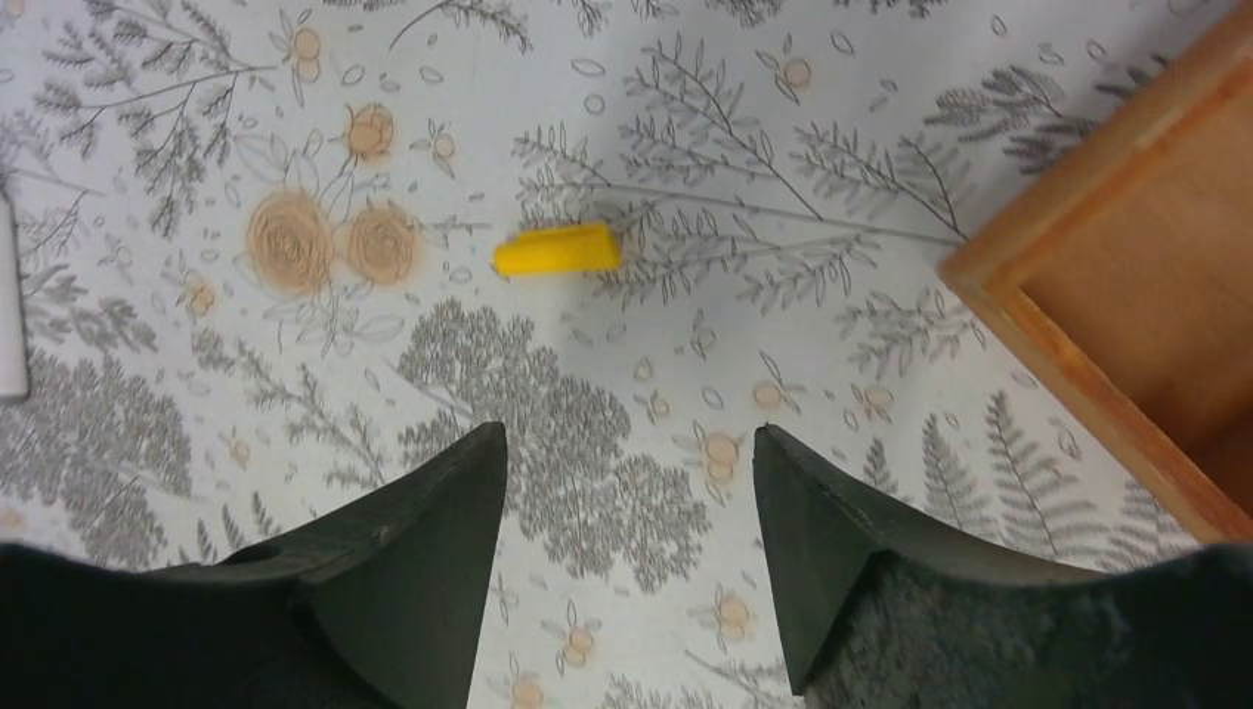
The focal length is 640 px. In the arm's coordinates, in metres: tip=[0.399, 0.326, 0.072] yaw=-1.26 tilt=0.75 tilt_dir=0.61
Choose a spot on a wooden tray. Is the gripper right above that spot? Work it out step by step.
Wooden tray: pixel (1103, 273)
Spot straight below the gripper: (683, 380)
Gap right in the image ≈ 0.116 m
Gap up in the image ≈ 0.037 m
Image right, in the arm's axes = (cos(yaw), sin(yaw)) = (cos(-1.26), sin(-1.26)) = (0.306, -0.952)
Image up, in the arm's axes = (-sin(yaw), cos(yaw)) = (0.952, 0.306)
Move = gap right * image right + gap up * image up = 0.116 * (0.306, -0.952) + 0.037 * (0.952, 0.306) = (0.071, -0.099) m
Goal = tip + move = (0.399, 0.326) + (0.071, -0.099) = (0.470, 0.227) m
Length of the move = sqrt(0.071^2 + (-0.099)^2) = 0.122 m
Lined up (within 0.02 m)? 0.122 >= 0.02, so no
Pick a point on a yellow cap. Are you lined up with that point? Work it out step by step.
Yellow cap: pixel (577, 247)
Spot straight below the gripper: (683, 380)
Gap right in the image ≈ -0.032 m
Gap up in the image ≈ 0.043 m
Image right, in the arm's axes = (cos(yaw), sin(yaw)) = (cos(-1.26), sin(-1.26)) = (0.306, -0.952)
Image up, in the arm's axes = (-sin(yaw), cos(yaw)) = (0.952, 0.306)
Move = gap right * image right + gap up * image up = -0.032 * (0.306, -0.952) + 0.043 * (0.952, 0.306) = (0.031, 0.044) m
Goal = tip + move = (0.399, 0.326) + (0.031, 0.044) = (0.430, 0.370) m
Length of the move = sqrt(0.031^2 + 0.044^2) = 0.054 m
Lined up (within 0.02 m)? 0.054 >= 0.02, so no
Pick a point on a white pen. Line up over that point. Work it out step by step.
White pen: pixel (15, 384)
Spot straight below the gripper: (683, 380)
Gap right in the image ≈ -0.311 m
Gap up in the image ≈ -0.019 m
Image right, in the arm's axes = (cos(yaw), sin(yaw)) = (cos(-1.26), sin(-1.26)) = (0.306, -0.952)
Image up, in the arm's axes = (-sin(yaw), cos(yaw)) = (0.952, 0.306)
Move = gap right * image right + gap up * image up = -0.311 * (0.306, -0.952) + (-0.019) * (0.952, 0.306) = (-0.113, 0.290) m
Goal = tip + move = (0.399, 0.326) + (-0.113, 0.290) = (0.286, 0.616) m
Length of the move = sqrt((-0.113)^2 + 0.290^2) = 0.311 m
Already lined up (within 0.02 m)? 0.311 >= 0.02, so no
